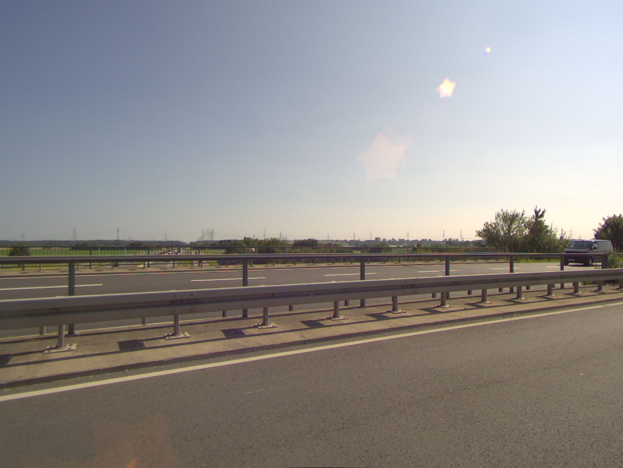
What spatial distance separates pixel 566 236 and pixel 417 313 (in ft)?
135

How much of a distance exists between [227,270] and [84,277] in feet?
19.3

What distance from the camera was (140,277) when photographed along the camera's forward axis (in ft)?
49.3

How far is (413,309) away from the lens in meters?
7.32

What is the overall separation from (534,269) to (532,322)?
5050 millimetres

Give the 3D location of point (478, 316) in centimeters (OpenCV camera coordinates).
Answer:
(314, 150, 709)

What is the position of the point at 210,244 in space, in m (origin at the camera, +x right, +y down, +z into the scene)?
(-5.47, 0.55, 21.08)

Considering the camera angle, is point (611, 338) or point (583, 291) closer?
point (611, 338)

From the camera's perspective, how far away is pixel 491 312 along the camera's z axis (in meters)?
7.38

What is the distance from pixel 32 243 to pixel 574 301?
66.9 feet

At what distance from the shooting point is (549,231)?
3955 cm

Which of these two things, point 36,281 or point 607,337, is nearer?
point 607,337

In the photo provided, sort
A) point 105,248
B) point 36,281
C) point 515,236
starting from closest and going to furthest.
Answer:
1. point 36,281
2. point 105,248
3. point 515,236

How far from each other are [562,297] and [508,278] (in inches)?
71.4

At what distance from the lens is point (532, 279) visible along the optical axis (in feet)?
29.3

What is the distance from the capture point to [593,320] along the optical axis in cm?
698

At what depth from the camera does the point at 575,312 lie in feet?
25.0

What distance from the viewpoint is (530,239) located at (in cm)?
3928

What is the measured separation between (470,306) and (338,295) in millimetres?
3167

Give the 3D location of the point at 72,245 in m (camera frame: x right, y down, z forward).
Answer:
(-10.94, 0.51, 18.02)

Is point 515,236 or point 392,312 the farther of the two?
point 515,236

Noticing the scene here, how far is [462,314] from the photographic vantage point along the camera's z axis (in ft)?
23.1

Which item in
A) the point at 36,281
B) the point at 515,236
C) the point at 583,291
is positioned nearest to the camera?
the point at 583,291
